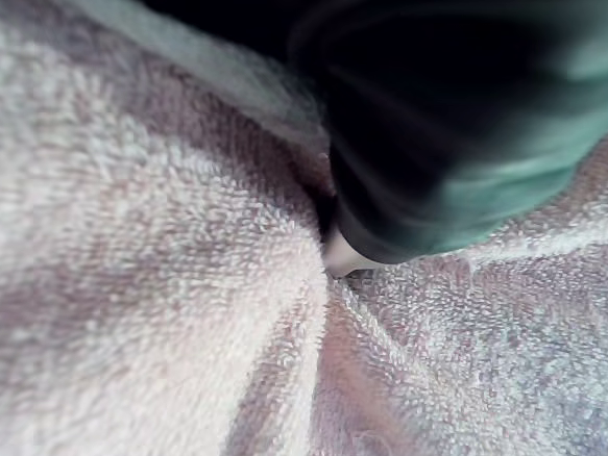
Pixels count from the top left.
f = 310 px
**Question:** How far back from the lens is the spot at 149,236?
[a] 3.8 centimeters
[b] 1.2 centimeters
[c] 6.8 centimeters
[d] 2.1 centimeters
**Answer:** [c] 6.8 centimeters

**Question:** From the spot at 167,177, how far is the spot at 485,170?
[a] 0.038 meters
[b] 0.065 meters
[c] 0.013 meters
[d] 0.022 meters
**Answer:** [b] 0.065 meters

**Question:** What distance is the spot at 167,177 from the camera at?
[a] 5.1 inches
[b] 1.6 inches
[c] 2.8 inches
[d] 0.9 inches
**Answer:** [c] 2.8 inches

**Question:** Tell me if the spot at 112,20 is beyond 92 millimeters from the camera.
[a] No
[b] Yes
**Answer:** [a] No

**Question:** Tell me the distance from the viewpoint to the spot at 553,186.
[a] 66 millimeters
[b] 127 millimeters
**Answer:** [a] 66 millimeters

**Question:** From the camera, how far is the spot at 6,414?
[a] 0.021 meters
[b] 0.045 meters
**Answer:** [b] 0.045 meters

